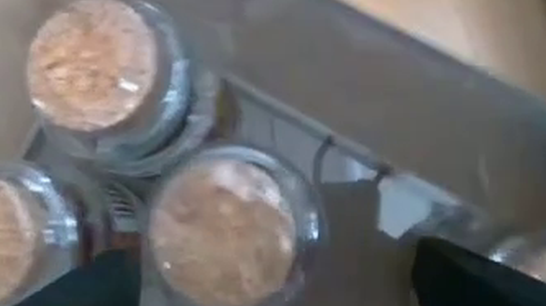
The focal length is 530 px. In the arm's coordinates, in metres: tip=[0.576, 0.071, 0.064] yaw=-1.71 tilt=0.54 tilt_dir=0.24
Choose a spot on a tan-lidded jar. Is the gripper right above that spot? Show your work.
Tan-lidded jar: at (235, 225)
Going straight down, the gripper lands at: (275, 267)
Offset right in the image ≈ -0.007 m
Offset up in the image ≈ 0.008 m
Image right, in the arm's axes = (cos(yaw), sin(yaw)) = (cos(-1.71), sin(-1.71)) = (-0.139, -0.990)
Image up, in the arm's axes = (-sin(yaw), cos(yaw)) = (0.990, -0.139)
Move = offset right * image right + offset up * image up = -0.007 * (-0.139, -0.990) + 0.008 * (0.990, -0.139) = (0.009, 0.006) m
Goal = tip + move = (0.576, 0.071) + (0.009, 0.006) = (0.585, 0.077) m
Distance to move = sqrt(0.009^2 + 0.006^2) = 0.011 m
Lined up (within 0.02 m)? 0.011 < 0.02, so yes
